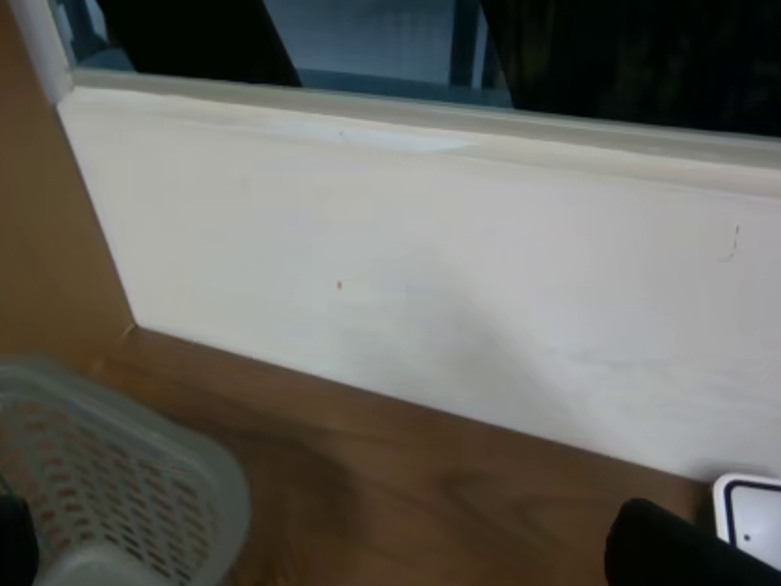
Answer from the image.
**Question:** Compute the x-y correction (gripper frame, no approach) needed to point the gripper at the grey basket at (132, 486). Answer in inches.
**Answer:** Left by 6 inches; down by 11 inches.

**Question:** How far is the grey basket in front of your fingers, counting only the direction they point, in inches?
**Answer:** 12 inches.

